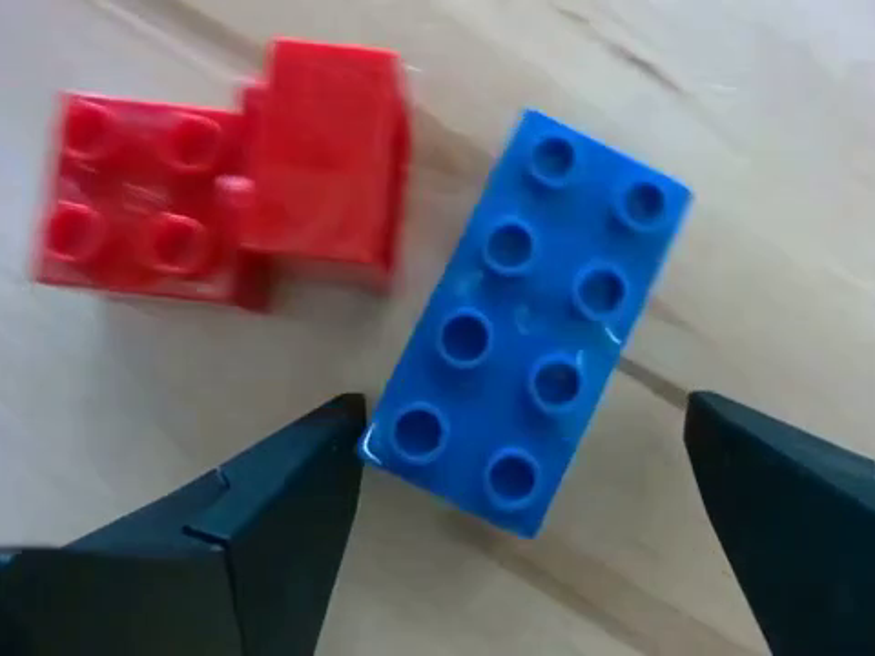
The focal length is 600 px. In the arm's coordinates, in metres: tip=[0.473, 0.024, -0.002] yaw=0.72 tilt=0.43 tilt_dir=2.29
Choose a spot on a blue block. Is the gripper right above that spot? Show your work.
Blue block: pixel (538, 297)
Spot straight below the gripper: (541, 423)
Error right in the image ≈ -0.003 m
Error up in the image ≈ 0.020 m
Image right, in the arm's axes = (cos(yaw), sin(yaw)) = (cos(0.72), sin(0.72)) = (0.752, 0.659)
Image up, in the arm's axes = (-sin(yaw), cos(yaw)) = (-0.659, 0.752)
Move = error right · image right + error up · image up = -0.003 · (0.752, 0.659) + 0.020 · (-0.659, 0.752) = (-0.015, 0.013) m
Goal = tip + move = (0.473, 0.024) + (-0.015, 0.013) = (0.458, 0.037) m
Distance to move = √((-0.015)² + 0.013²) = 0.01985 m
Lined up (within 0.02 m)? 0.01985 < 0.02, so yes
